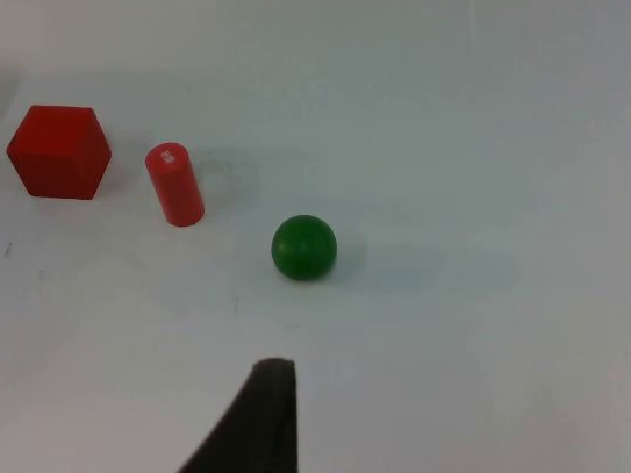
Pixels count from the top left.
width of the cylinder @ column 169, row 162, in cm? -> 2.7 cm.
